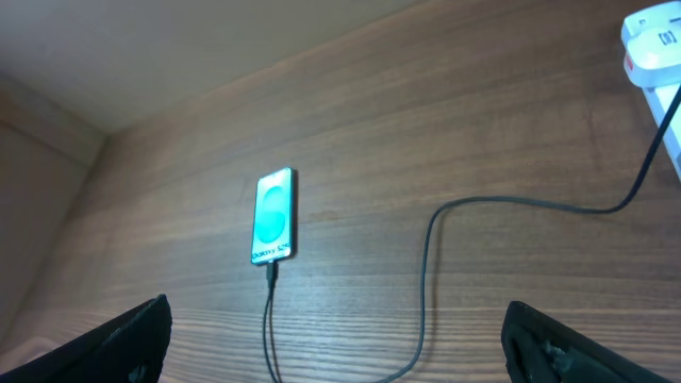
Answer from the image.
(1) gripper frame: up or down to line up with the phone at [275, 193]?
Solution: down
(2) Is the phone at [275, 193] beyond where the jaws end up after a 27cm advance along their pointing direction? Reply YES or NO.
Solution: YES
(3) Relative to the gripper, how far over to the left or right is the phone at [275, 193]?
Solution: 9.7cm left
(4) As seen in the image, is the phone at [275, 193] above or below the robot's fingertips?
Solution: above
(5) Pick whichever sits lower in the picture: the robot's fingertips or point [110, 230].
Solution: the robot's fingertips
